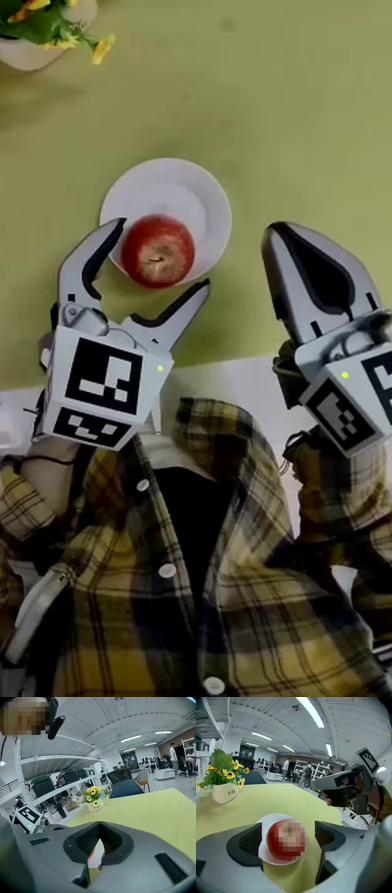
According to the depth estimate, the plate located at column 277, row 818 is 18.3cm from the camera.
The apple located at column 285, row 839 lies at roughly 7.7cm from the camera.
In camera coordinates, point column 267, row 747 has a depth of 413.3cm.
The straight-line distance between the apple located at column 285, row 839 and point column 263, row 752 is 667.1cm.
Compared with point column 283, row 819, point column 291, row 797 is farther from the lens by 20.5cm.
